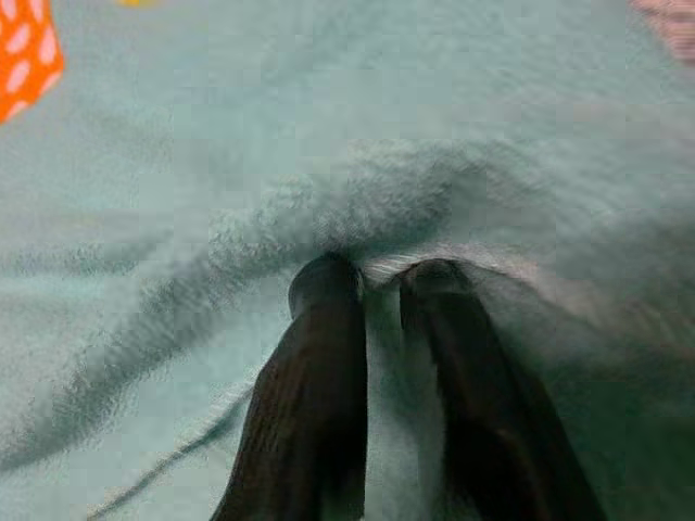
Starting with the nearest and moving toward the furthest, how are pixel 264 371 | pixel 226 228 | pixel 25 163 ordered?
pixel 264 371, pixel 226 228, pixel 25 163

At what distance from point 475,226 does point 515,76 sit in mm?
31

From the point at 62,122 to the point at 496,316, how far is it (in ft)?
0.579

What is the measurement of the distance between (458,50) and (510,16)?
1.2 centimetres

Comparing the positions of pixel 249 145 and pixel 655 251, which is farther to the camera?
pixel 249 145

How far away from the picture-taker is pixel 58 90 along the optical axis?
7.16 inches

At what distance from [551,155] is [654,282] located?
0.027 metres

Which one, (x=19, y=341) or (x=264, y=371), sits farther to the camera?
(x=19, y=341)

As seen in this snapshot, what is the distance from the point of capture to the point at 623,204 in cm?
7.3

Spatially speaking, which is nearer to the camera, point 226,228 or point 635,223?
point 635,223

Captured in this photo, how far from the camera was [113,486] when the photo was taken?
0.118 meters

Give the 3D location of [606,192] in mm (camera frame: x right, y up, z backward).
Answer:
(43, 11, -74)

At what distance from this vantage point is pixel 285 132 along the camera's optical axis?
0.111 meters

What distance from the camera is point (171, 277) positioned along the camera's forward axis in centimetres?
10.3

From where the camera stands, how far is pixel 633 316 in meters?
0.076

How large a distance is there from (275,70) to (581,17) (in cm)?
7.4

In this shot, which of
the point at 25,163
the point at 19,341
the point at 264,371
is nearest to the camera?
the point at 264,371

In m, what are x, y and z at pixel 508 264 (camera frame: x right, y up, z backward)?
(0.030, -0.001, -0.085)

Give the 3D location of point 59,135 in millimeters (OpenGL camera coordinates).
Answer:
(-111, 47, -170)

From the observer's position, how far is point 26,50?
20.8cm

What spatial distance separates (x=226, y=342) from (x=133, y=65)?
0.116 meters

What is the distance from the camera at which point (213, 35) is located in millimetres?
141

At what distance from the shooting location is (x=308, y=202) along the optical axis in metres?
0.092
